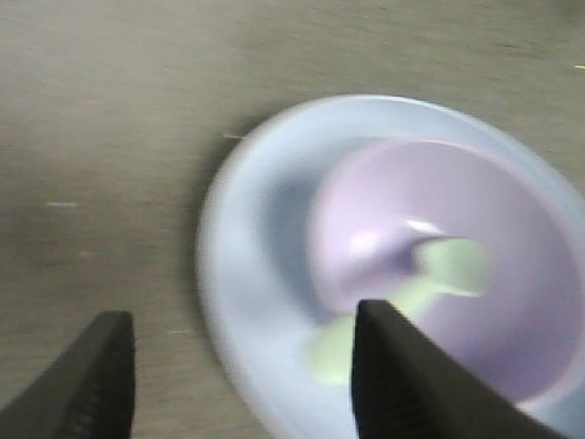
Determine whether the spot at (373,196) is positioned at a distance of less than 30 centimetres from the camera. No
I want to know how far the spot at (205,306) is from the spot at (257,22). 19.2 centimetres
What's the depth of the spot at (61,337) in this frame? 30.0 centimetres
